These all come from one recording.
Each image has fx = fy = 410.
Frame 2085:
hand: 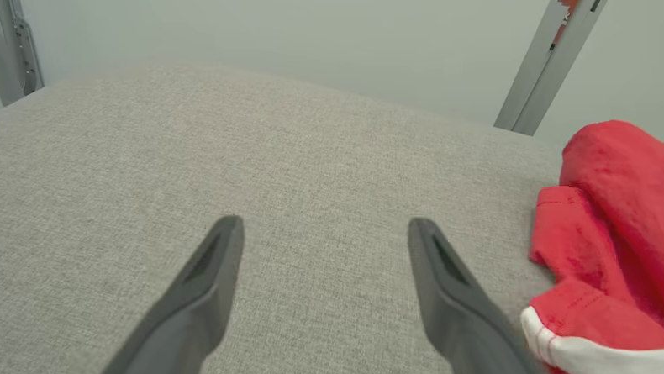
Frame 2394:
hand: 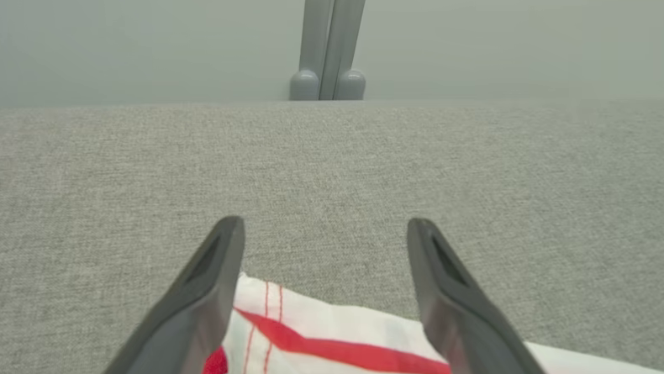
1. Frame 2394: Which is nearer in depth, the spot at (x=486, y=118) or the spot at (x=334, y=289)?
spot at (x=334, y=289)
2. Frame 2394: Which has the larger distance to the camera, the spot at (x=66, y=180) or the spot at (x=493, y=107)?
spot at (x=493, y=107)
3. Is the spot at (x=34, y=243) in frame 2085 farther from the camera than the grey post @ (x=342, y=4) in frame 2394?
No.
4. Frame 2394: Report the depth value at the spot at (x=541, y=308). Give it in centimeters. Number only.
16.2
